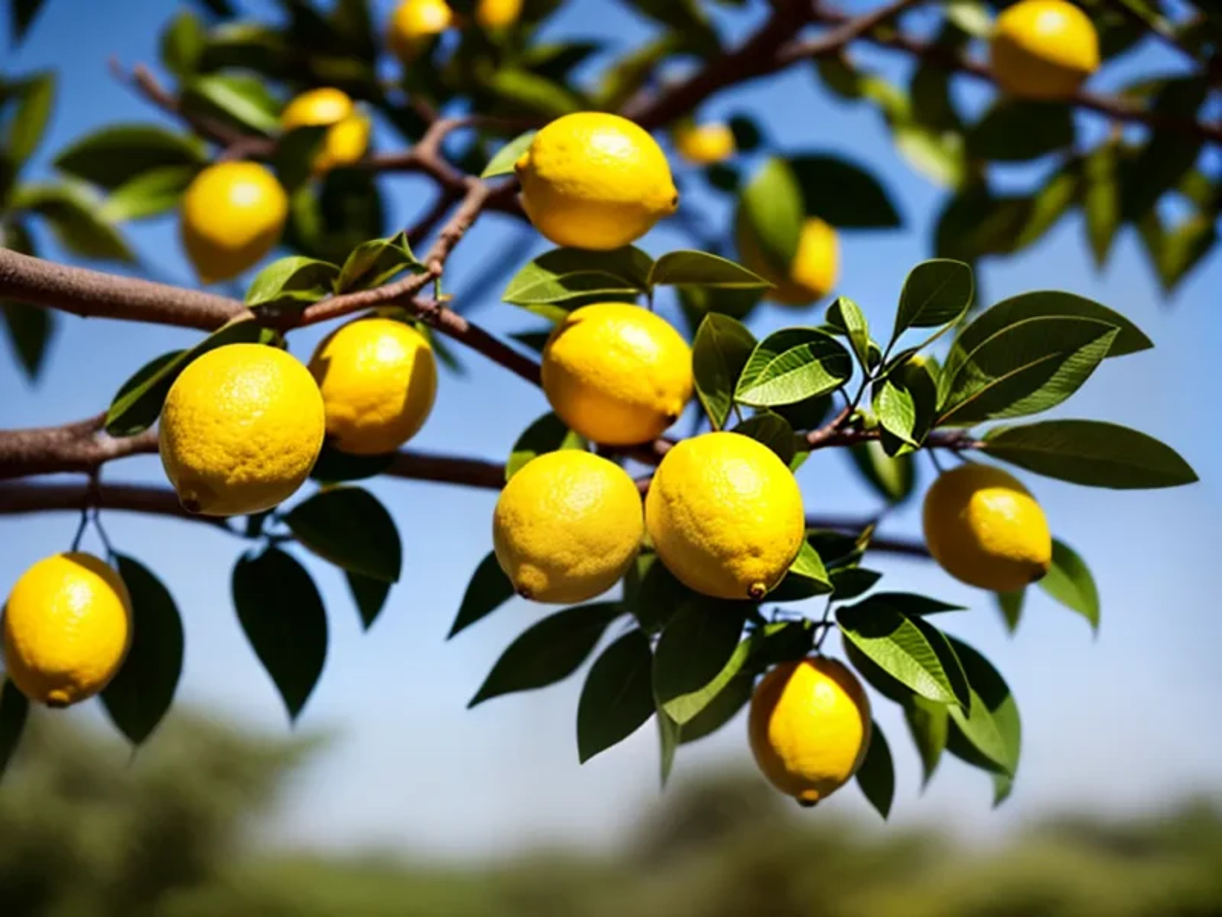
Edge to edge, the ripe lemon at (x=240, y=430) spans 60 millimeters.
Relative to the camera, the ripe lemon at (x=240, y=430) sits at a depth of 637 millimeters.
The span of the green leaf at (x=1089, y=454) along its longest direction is 92 millimeters.
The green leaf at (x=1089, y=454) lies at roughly 755 millimeters from the camera.
